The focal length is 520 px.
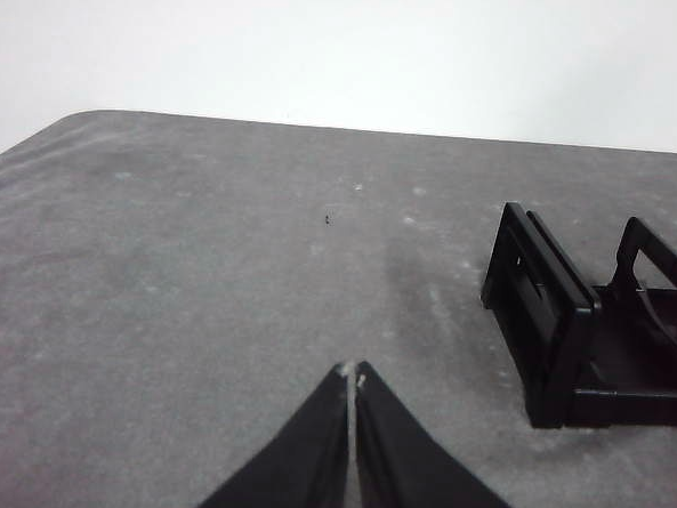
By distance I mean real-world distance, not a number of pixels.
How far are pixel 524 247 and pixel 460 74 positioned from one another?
421mm

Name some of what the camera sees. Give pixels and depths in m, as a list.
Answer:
- rack (590,335): 0.245 m

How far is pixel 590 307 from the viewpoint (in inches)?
9.44

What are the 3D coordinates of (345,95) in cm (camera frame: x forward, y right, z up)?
(68.0, 0.9, 20.8)

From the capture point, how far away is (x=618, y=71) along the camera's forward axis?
64.6cm

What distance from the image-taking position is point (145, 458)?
248mm

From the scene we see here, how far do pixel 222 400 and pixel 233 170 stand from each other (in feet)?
1.067

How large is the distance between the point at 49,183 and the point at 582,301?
18.86 inches

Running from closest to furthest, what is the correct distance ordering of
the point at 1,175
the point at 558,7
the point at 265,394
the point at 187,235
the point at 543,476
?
the point at 543,476, the point at 265,394, the point at 187,235, the point at 1,175, the point at 558,7

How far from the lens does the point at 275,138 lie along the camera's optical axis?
651 millimetres

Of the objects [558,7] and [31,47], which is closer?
[558,7]

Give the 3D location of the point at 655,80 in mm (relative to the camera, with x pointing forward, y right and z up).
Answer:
(649, 401, 220)

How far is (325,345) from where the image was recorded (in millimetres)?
323

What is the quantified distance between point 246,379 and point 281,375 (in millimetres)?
20

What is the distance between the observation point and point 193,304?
1.156ft

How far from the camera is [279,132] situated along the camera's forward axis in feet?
2.209

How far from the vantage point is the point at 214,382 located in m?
0.291

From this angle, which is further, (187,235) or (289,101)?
(289,101)
